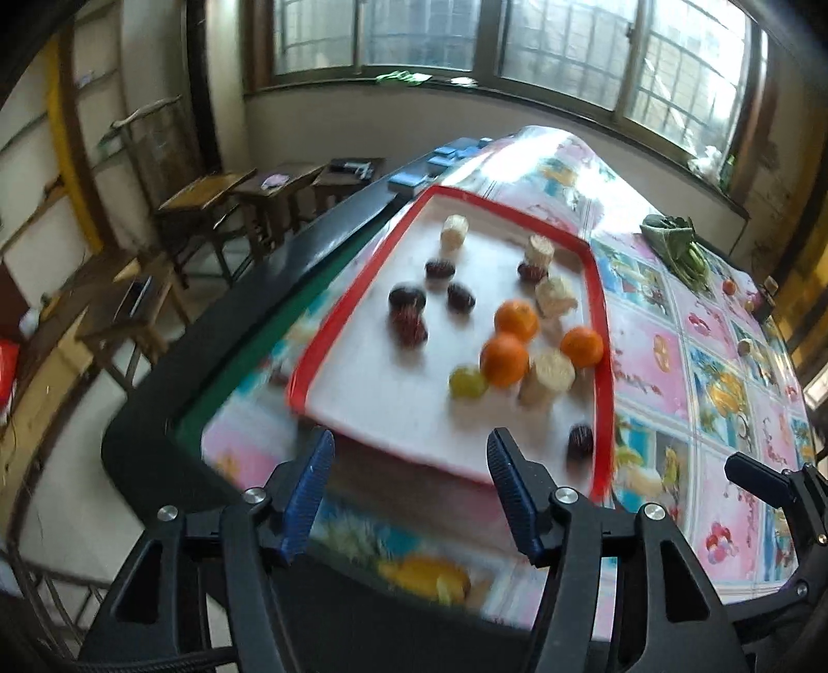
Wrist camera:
Question: How wide is the green grape at pixel [467, 382], for grasping purposes?
A) 0.025 m
B) 0.012 m
Answer: A)

Question: please estimate depth for the red-rimmed white tray at pixel [381, 393]
A) 0.378 m
B) 1.235 m
C) 0.683 m
D) 0.209 m
Answer: D)

Question: Distance of the orange at pixel [504, 358] relative to the red-rimmed white tray at pixel [381, 393]?
A) 0.146 m
B) 0.084 m
C) 0.048 m
Answer: B)

